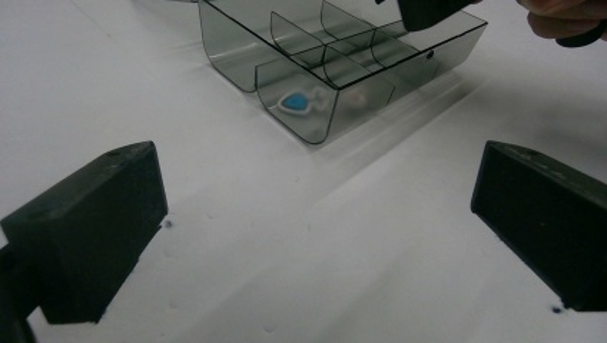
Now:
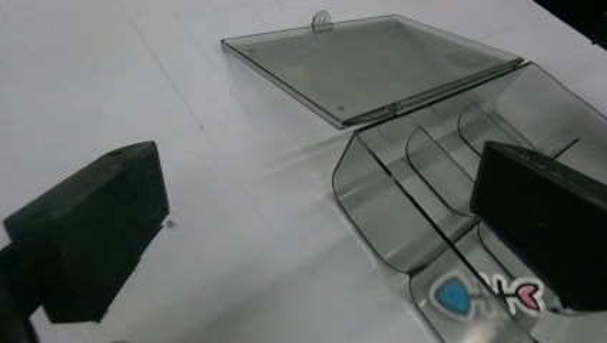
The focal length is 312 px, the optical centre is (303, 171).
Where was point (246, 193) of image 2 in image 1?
[141, 64]
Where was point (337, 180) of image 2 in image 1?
[206, 46]
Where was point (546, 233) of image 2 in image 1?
on the gripper
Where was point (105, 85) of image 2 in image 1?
[33, 16]
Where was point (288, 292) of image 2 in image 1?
[168, 108]
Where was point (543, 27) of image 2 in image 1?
out of view
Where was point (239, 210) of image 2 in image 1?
[135, 72]
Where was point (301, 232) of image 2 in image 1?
[182, 81]
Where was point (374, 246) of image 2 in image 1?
[238, 84]
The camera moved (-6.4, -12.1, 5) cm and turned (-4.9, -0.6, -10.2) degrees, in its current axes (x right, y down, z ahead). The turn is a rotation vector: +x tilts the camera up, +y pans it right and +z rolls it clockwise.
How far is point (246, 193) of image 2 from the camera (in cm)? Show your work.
Match in image 1: (141, 64)
Lens distortion: small
With the camera's turn undone = (141, 64) rotated by (4.9, 0.6, 10.2) degrees = (164, 6)
Shift in y = 6 − 193 = -187 px
Pixels from centre = 6 − 171 = -165 px
Depth = (focal length × move down − pixels from centre × move ahead) ÷ shift = (312 × (-12.1) − (-165) × 5) ÷ (-187) = (-3775.2 − (-825)) ÷ (-187) = -2950.2 ÷ (-187) = 15.8 cm
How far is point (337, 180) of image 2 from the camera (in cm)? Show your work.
Match in image 1: (206, 46)
Lens distortion: small
With the camera's turn undone = (206, 46) rotated by (4.9, 0.6, 10.2) degrees = (233, -1)
Shift in y = -1 − 180 = -181 px
Pixels from centre = -1 − 171 = -172 px
Depth = (focal length × move down − pixels from centre × move ahead) ÷ shift = (312 × (-12.1) − (-172) × 5) ÷ (-181) = (-3775.2 − (-860)) ÷ (-181) = -2915.2 ÷ (-181) = 16.1 cm
